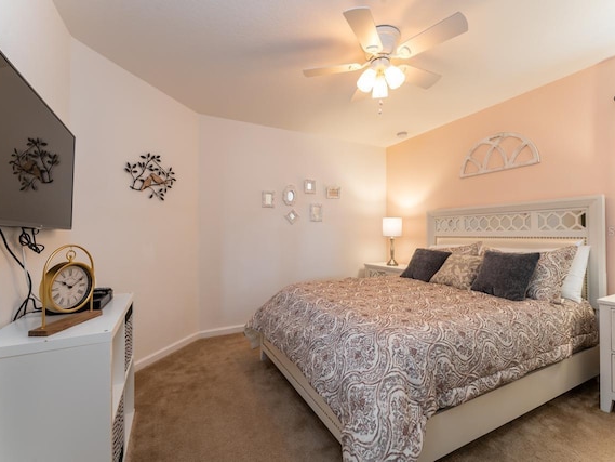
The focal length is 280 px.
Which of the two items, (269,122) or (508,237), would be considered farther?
(269,122)

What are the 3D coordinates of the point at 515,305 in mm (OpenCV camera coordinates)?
(1382, 495, 1854)

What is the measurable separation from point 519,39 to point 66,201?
10.3 ft

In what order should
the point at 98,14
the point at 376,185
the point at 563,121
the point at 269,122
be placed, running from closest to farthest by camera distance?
the point at 98,14 → the point at 563,121 → the point at 269,122 → the point at 376,185

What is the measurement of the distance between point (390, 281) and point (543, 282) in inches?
45.9

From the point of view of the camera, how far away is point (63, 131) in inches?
63.9

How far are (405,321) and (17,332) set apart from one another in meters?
1.69

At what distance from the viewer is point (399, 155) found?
14.1ft

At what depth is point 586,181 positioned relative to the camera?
2.33 m

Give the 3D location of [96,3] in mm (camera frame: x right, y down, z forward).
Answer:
(-1267, -1369, 1739)

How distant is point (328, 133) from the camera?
3.92 m

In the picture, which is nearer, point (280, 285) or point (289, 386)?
point (289, 386)

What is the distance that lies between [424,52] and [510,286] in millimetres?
1858

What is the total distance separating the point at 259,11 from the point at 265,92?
1.03m

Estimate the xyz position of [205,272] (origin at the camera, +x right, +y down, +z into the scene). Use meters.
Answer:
(-1.17, 0.47, 3.30)

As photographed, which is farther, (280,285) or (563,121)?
(280,285)

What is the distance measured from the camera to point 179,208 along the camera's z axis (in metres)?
3.02

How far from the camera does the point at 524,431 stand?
1.66 meters

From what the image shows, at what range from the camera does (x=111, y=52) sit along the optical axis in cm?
220

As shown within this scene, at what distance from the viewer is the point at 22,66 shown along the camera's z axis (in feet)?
4.71

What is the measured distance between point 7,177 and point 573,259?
3.43 metres

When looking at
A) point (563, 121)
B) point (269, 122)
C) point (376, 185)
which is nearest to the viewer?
point (563, 121)

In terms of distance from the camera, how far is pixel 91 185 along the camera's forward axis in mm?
2208
